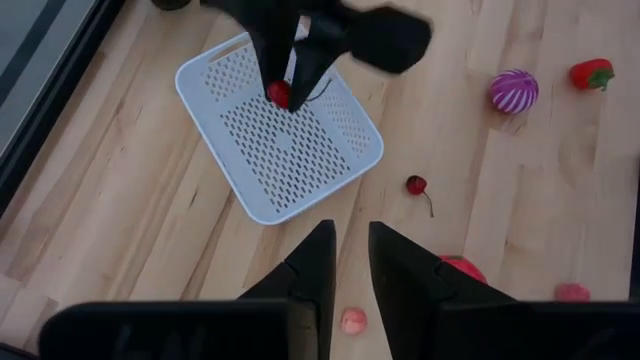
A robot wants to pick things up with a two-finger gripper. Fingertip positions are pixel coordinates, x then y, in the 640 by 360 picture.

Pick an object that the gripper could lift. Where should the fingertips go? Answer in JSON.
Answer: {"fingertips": [[390, 179], [438, 192]]}

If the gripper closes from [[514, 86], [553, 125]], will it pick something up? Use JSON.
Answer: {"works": false, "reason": "finger_hits_object"}

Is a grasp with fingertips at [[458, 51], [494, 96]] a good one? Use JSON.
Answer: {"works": false, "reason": "finger_hits_object"}

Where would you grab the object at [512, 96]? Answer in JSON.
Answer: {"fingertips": [[485, 77], [528, 119]]}

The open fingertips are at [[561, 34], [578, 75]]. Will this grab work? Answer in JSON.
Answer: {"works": false, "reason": "finger_hits_object"}

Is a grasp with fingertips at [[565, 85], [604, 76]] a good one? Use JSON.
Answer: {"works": true}

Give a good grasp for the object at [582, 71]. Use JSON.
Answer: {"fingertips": [[577, 58], [594, 100]]}

